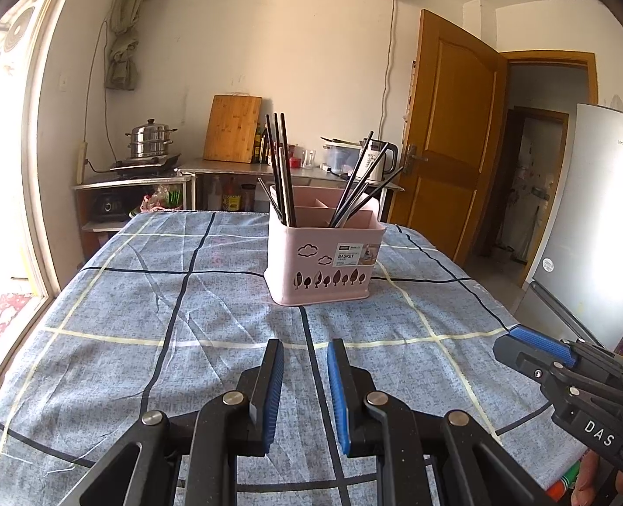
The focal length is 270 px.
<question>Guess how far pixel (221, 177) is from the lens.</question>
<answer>about 152.3 centimeters</answer>
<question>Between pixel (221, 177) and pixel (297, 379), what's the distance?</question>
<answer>about 150.5 centimeters</answer>
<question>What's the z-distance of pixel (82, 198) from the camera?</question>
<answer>about 109.3 centimeters</answer>
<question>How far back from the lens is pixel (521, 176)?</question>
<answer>about 264.3 centimeters</answer>
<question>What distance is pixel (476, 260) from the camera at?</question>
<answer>about 274.5 centimeters</answer>
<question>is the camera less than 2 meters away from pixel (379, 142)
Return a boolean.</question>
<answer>true</answer>
